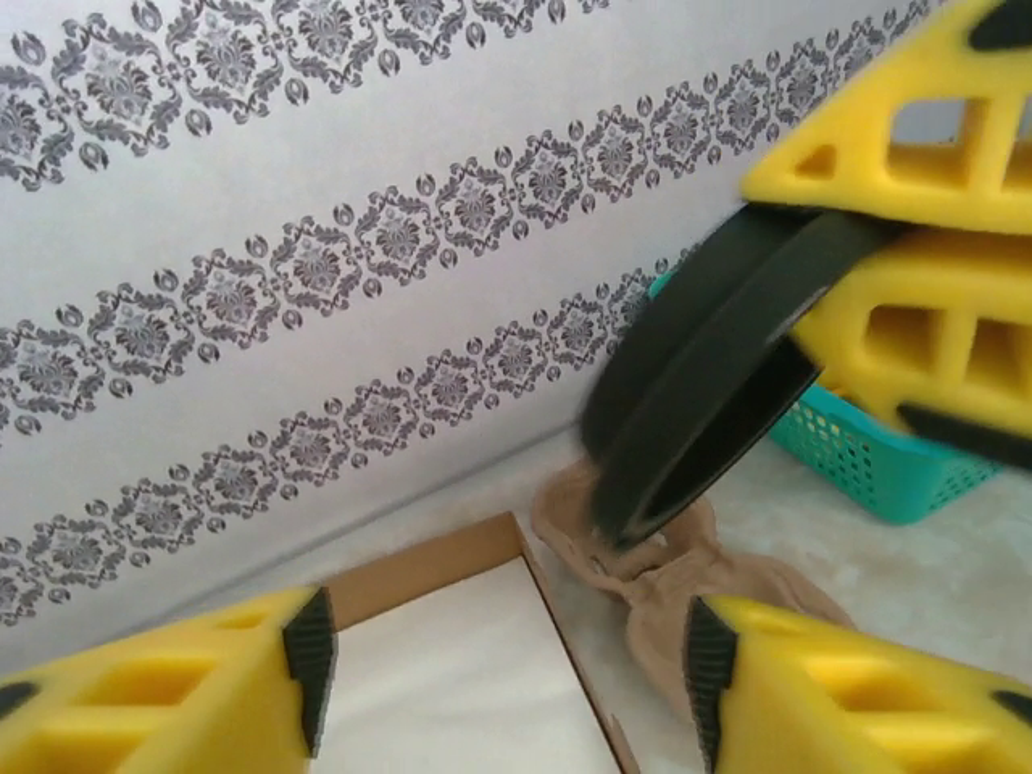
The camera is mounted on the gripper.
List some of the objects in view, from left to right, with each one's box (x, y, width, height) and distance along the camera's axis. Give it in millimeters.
1. cardboard box: [324, 513, 316, 261]; 411 mm
2. brown cloth: [532, 461, 321, 261]; 359 mm

